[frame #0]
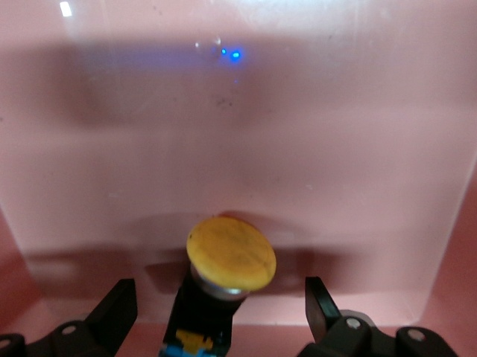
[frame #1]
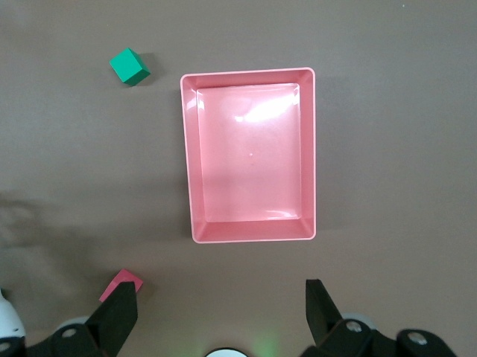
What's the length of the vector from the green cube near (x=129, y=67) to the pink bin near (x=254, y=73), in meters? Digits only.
0.249

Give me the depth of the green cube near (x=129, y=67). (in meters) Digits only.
0.563

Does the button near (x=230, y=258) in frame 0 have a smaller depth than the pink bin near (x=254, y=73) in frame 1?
yes

